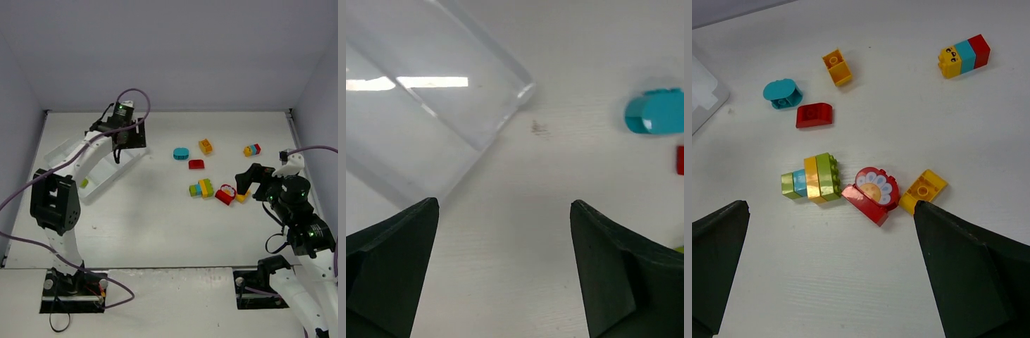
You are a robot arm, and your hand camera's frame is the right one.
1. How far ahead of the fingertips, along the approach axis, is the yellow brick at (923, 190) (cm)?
Still 13.2 centimeters.
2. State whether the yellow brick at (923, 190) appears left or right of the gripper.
The answer is right.
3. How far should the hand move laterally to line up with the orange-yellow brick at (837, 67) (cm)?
Roughly 1.0 centimeters right for the orange-yellow brick at (837, 67).
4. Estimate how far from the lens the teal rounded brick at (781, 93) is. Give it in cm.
The teal rounded brick at (781, 93) sits about 47.0 centimeters away.
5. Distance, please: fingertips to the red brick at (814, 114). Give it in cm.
It's 31.9 centimeters.
